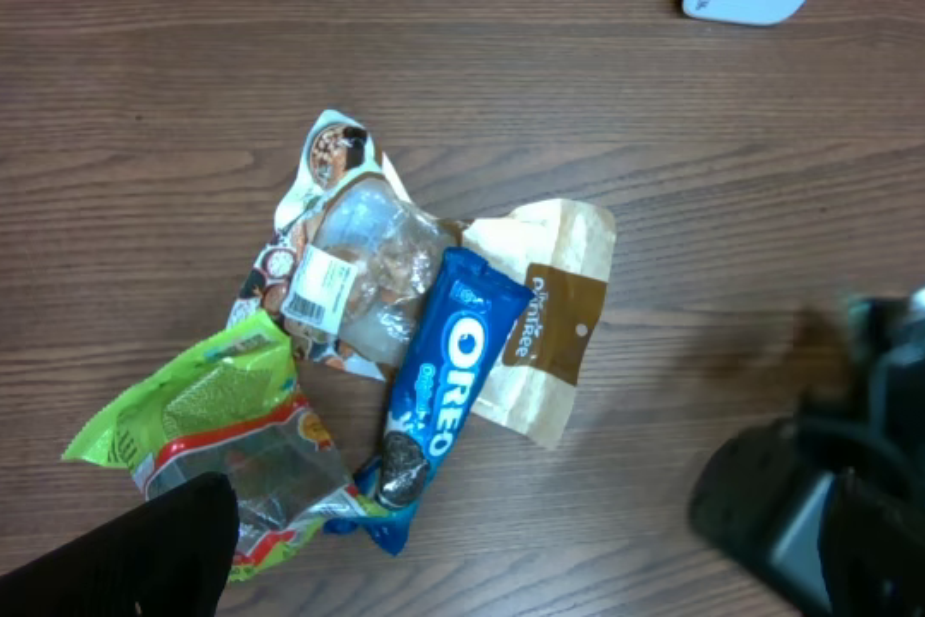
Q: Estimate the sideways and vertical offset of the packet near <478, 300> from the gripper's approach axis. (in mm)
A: 24mm left / 63mm down
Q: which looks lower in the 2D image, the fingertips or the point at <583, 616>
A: the point at <583, 616>
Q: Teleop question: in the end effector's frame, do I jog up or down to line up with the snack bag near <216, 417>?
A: down
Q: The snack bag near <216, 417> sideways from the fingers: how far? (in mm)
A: 170mm left
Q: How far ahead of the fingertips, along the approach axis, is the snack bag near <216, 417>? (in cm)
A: 18.0cm
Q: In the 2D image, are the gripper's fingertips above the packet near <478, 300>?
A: no
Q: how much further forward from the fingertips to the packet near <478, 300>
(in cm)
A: 21.7cm
